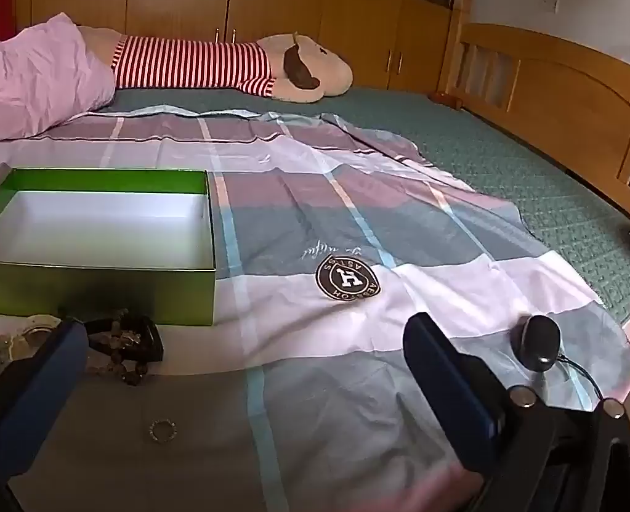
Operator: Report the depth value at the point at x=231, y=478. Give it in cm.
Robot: Close to 24.2 cm.
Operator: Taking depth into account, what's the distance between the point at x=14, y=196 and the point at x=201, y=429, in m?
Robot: Just about 0.394 m.
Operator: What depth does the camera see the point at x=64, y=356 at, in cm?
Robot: The point at x=64, y=356 sits about 8.1 cm away.
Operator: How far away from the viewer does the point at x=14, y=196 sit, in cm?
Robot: That's 38.4 cm.
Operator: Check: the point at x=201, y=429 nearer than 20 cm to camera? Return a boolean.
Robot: false
